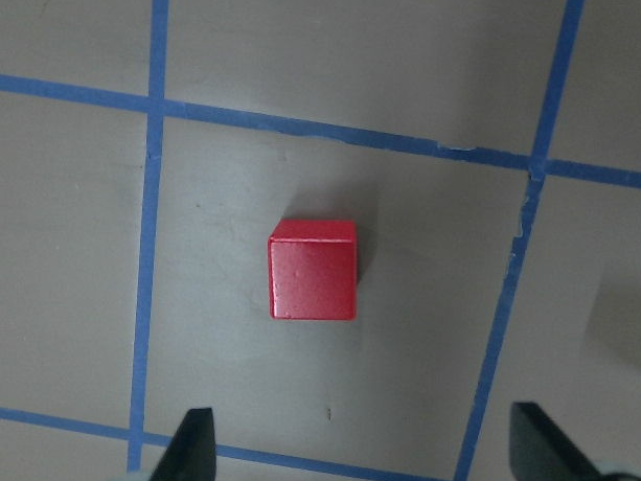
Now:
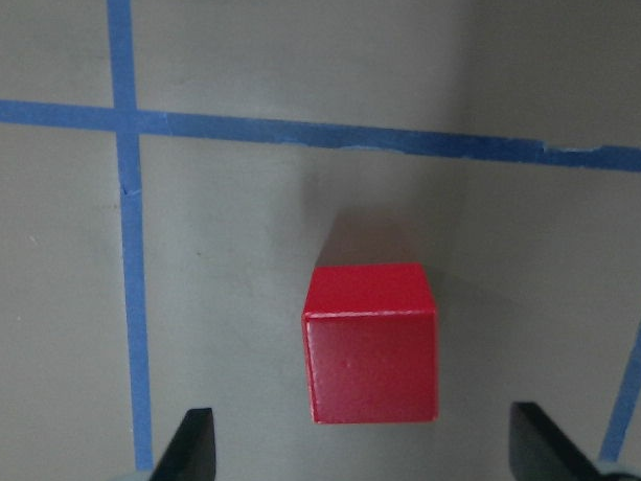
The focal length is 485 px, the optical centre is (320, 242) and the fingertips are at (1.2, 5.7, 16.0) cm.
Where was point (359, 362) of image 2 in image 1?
[304, 274]
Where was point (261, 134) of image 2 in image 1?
[249, 122]
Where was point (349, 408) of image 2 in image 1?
[296, 307]
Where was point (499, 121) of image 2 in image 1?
[409, 125]
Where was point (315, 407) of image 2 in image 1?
[273, 305]
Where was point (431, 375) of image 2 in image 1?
[352, 286]
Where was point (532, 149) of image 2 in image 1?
[430, 146]
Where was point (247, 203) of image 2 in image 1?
[235, 171]
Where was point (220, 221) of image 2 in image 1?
[215, 182]
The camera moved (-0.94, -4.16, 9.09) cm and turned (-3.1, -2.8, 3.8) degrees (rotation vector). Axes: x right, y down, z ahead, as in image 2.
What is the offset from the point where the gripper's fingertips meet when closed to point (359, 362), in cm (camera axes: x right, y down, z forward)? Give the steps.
Match in image 1: (304, 274)
Lens distortion: small
Corrected for the turn = (304, 274) rotated by (3.1, 2.8, -3.8) degrees = (329, 248)
Disparity in y = 248 - 362 = -114 px
Pixels from centre = 248 - 242 = 6 px
Depth = (focal length * move down - pixels from centre * move ahead) / disparity = (485 * (-4.16) - 6 * 9.09) / (-114) = (-2017.6 - 54.54) / (-114) = -2072.14 / (-114) = 18.2 cm
Right of the camera = (x - centre x) * depth / focal length = (359 - 320) * 18.2 / 485 = 1.5 cm
Down from the camera = (y - centre y) * depth / focal length = (362 - 242) * 18.2 / 485 = 4.5 cm
From the fingertips = (right, down, depth) - fingertips = (1.5, 4.5, 18.2) - (1.2, 5.7, 16.0) = (0.3, -1.2, 2.2) cm
Between the fingers? no
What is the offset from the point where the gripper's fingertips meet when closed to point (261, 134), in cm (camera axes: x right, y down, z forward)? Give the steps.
Match in image 1: (249, 122)
Lens distortion: small
Corrected for the turn = (249, 122) rotated by (3.1, 2.8, -3.8) degrees = (263, 99)
Disparity in y = 99 - 134 = -35 px
Pixels from centre = 99 - 242 = -143 px
Depth = (focal length * move down - pixels from centre * move ahead) / disparity = (485 * (-4.16) - (-143) * 9.09) / (-35) = (-2017.6 - (-1299.87)) / (-35) = -717.73 / (-35) = 20.5 cm
Right of the camera = (x - centre x) * depth / focal length = (261 - 320) * 20.5 / 485 = -2.5 cm
Down from the camera = (y - centre y) * depth / focal length = (134 - 242) * 20.5 / 485 = -4.6 cm
From the fingertips = (right, down, depth) - fingertips = (-2.5, -4.6, 20.5) - (1.2, 5.7, 16.0) = (-3.7, -10.3, 4.5) cm
Between the fingers? no
